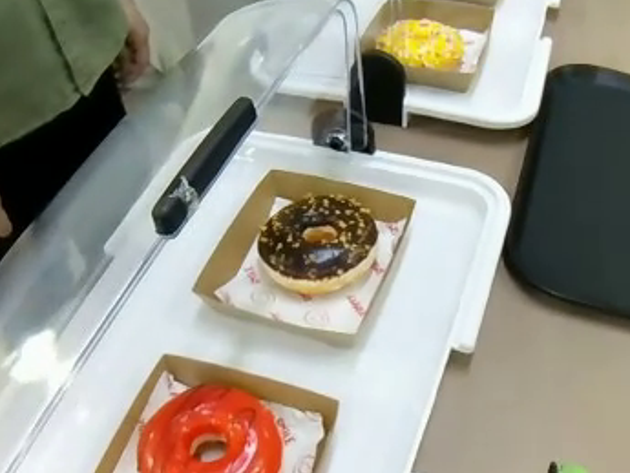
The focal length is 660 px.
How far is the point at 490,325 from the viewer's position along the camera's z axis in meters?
0.479

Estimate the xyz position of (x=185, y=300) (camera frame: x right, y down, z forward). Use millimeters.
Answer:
(-102, 49, 510)

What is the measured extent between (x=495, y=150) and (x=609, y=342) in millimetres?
229

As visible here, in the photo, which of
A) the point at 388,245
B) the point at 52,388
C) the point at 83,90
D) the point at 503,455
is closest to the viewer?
the point at 52,388

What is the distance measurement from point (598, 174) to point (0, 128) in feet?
2.115

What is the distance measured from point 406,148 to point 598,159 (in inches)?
7.44

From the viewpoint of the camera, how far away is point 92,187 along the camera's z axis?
14.17 inches

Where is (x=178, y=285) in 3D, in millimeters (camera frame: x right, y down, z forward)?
(-109, 39, 520)

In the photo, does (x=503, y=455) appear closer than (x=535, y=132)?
Yes

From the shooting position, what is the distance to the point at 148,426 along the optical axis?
0.400m

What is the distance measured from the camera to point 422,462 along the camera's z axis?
1.342 feet

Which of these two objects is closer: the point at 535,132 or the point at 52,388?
the point at 52,388

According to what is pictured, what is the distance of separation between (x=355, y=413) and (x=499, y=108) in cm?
37.3

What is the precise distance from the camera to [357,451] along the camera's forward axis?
413mm

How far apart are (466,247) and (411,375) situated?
0.422ft

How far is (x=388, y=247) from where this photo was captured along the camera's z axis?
1.735 feet

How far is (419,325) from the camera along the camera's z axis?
480 mm

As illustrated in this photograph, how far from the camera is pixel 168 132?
0.377m

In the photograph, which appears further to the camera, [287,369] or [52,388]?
[287,369]

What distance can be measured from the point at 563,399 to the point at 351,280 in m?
0.178

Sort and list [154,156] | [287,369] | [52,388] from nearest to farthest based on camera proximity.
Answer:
[52,388] < [154,156] < [287,369]

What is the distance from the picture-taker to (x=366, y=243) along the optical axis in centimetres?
49.9

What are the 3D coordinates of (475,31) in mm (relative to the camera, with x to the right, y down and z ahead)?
(193, -249, 760)
